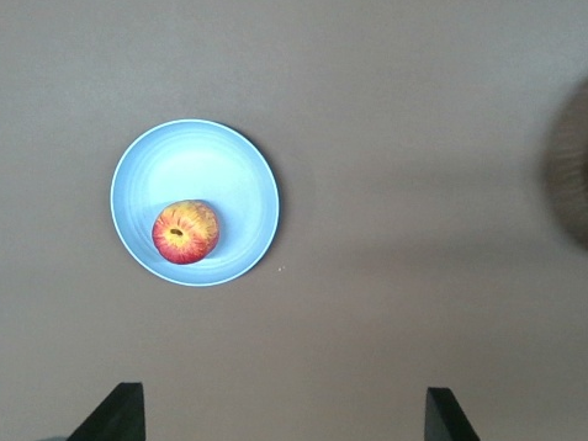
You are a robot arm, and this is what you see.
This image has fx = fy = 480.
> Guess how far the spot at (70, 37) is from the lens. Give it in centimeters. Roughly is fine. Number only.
57
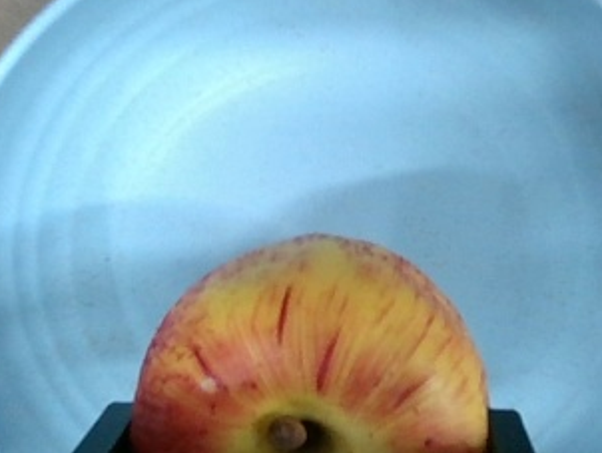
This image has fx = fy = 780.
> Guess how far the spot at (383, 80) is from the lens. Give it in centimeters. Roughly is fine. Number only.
20
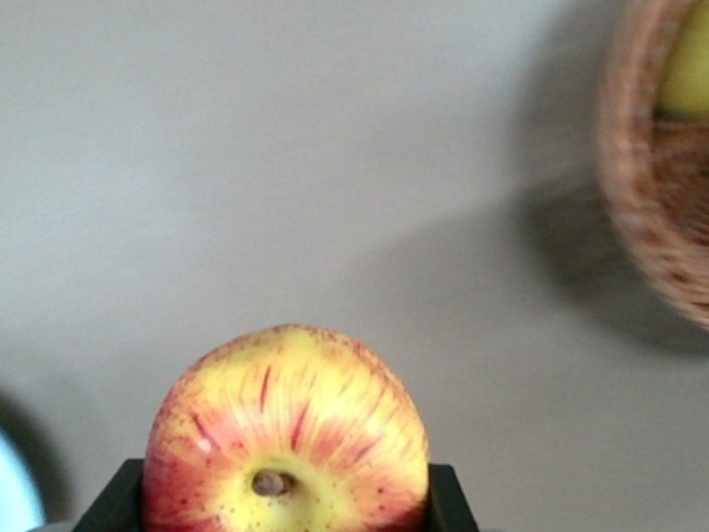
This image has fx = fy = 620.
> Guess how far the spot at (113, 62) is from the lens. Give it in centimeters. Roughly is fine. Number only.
34
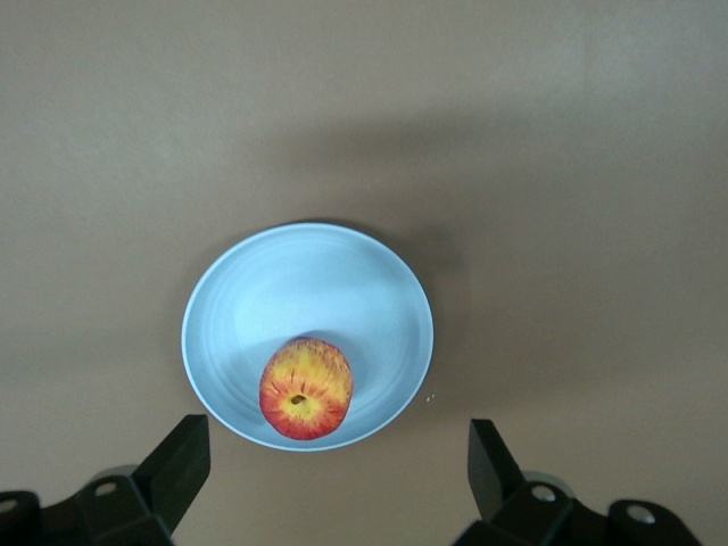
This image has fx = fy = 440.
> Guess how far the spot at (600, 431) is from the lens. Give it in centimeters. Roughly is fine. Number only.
44
